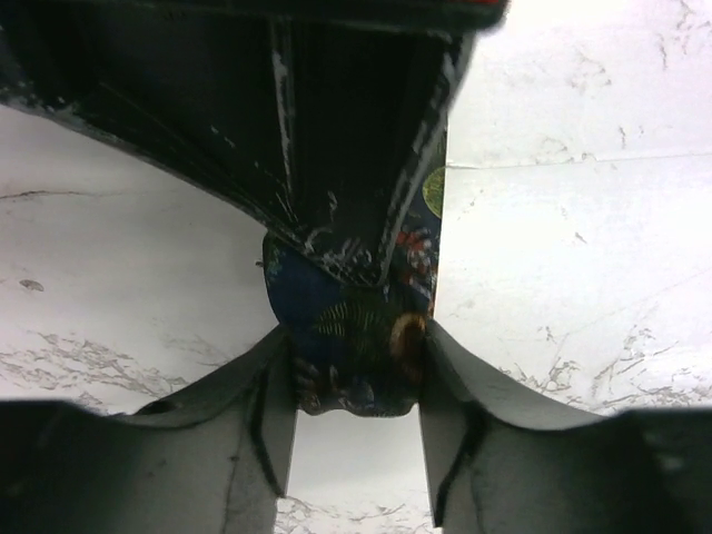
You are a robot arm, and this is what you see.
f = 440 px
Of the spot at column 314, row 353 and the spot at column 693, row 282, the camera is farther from the spot at column 693, row 282.
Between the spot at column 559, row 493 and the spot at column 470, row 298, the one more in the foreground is the spot at column 559, row 493.
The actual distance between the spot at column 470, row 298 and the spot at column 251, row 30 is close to 0.119 meters.
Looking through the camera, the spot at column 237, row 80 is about 0.072 meters away.
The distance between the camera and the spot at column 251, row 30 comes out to 0.064 meters.
